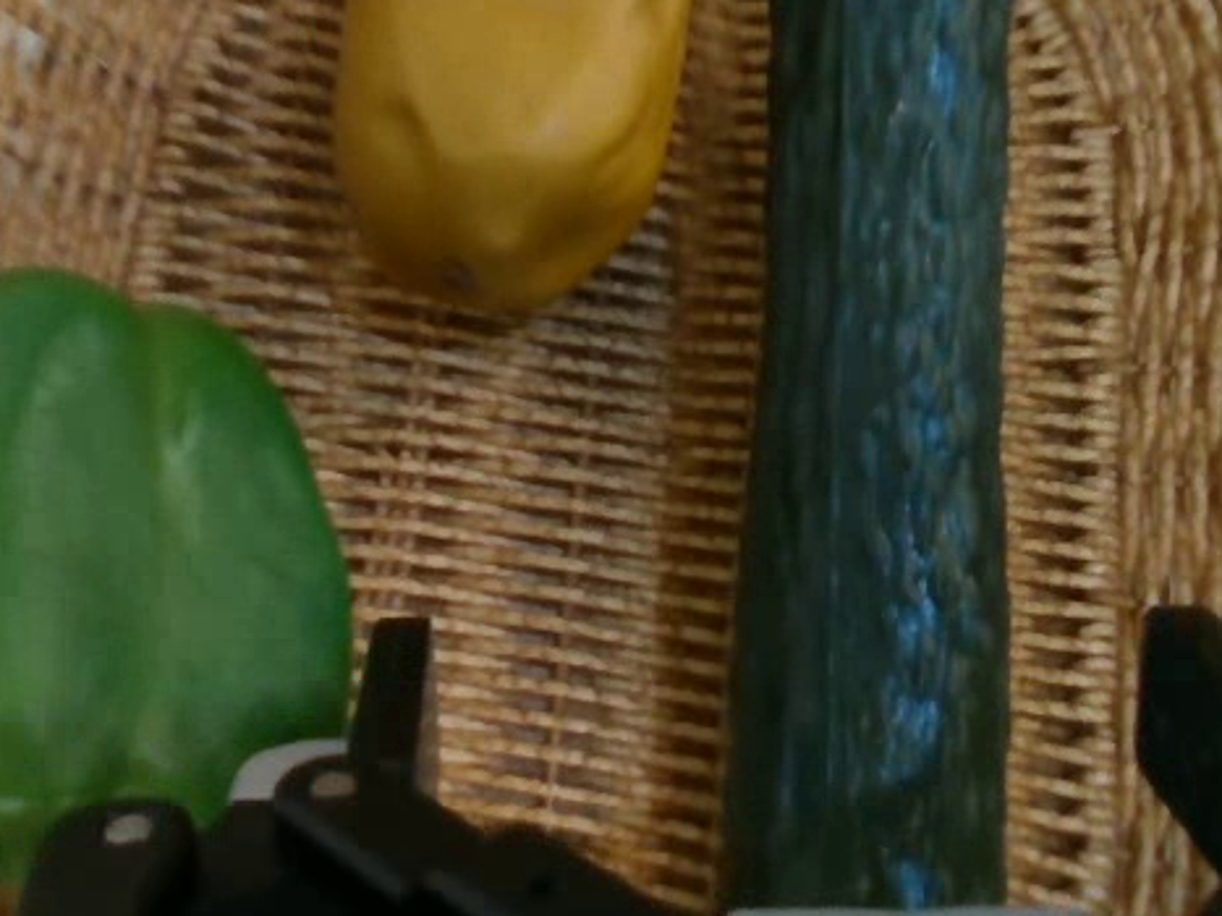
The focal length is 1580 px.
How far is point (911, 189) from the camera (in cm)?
23.0
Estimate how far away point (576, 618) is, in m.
0.263
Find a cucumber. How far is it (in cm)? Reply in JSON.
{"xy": [885, 336], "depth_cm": 22.7}
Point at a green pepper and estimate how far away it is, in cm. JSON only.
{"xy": [66, 569], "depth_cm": 19.0}
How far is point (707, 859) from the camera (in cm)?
25.1
